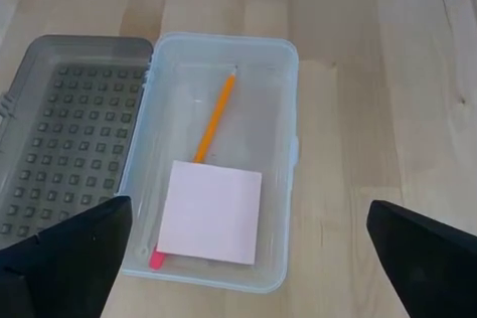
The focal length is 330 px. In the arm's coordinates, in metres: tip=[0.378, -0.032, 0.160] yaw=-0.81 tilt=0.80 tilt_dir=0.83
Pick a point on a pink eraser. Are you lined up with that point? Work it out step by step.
Pink eraser: pixel (158, 261)
Going straight down, the gripper lands at: (251, 273)
Offset right in the picture: about -0.072 m
Offset up in the picture: about 0.010 m
Picture right, in the arm's axes = (cos(yaw), sin(yaw)) = (cos(-0.81), sin(-0.81)) = (0.689, -0.724)
Picture up, in the arm's axes = (-sin(yaw), cos(yaw)) = (0.724, 0.689)
Move = offset right * picture right + offset up * picture up = -0.072 * (0.689, -0.724) + 0.010 * (0.724, 0.689) = (-0.042, 0.059) m
New position = tip + move = (0.378, -0.032) + (-0.042, 0.059) = (0.336, 0.027) m
Length of the move = sqrt((-0.042)^2 + 0.059^2) = 0.072 m
Lined up (within 0.02 m)? 0.072 >= 0.02, so no
